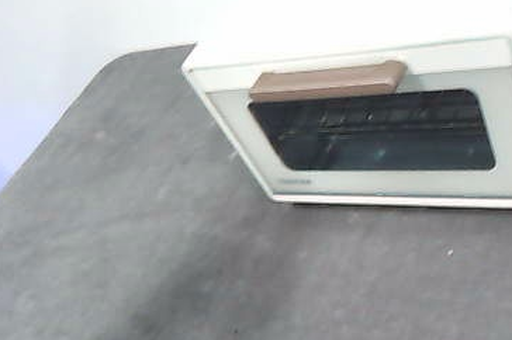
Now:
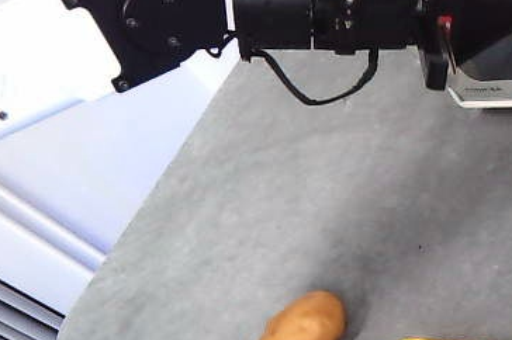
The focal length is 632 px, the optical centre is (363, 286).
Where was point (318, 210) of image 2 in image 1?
[129, 296]
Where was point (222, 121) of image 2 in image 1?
[21, 203]
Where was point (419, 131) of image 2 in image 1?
[235, 220]
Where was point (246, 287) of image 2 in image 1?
out of view
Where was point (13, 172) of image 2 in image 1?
out of view
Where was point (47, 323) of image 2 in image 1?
out of view
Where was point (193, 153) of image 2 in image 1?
out of view
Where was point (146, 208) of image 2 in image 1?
out of view
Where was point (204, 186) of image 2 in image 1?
out of view
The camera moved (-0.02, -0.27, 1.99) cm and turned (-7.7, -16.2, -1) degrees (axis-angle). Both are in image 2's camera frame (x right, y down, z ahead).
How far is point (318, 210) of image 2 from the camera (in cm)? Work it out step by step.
Match in image 1: (129, 296)
Lens distortion: small
With the camera's turn undone = (129, 296) rotated by (7.7, 16.2, 1) degrees = (317, 210)
Parallax in x = 317 − 318 = -1 px, too small to triangulate
Estimated depth ≈ 72.9 cm
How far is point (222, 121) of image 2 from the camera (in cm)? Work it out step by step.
Match in image 1: (21, 203)
Lens distortion: small
With the camera's turn undone = (21, 203) rotated by (7.7, 16.2, 1) degrees = (223, 123)
Parallax in y = 123 − 121 = 2 px, too small to triangulate
Estimated depth ≈ 96.5 cm
